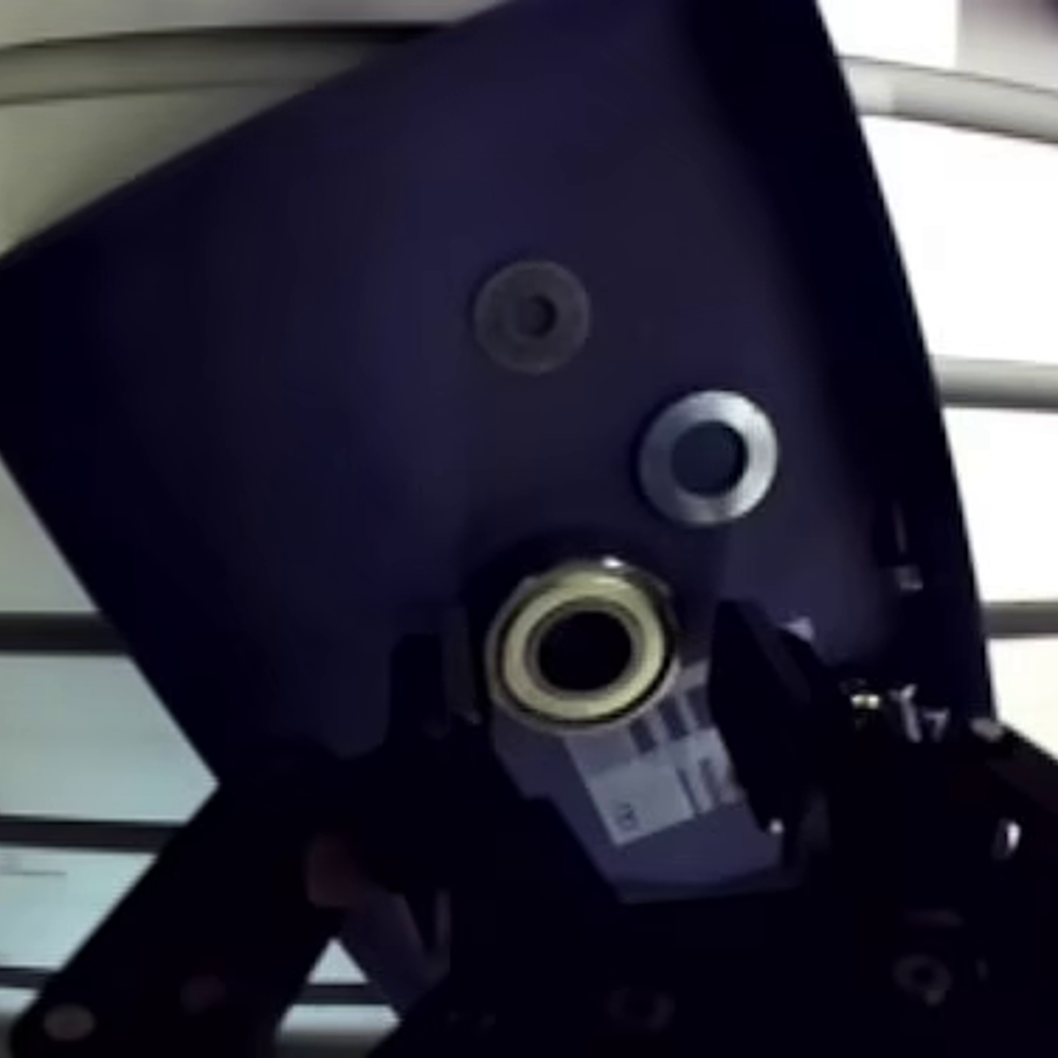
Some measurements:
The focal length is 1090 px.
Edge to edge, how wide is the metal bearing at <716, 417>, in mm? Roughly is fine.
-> 23 millimeters.
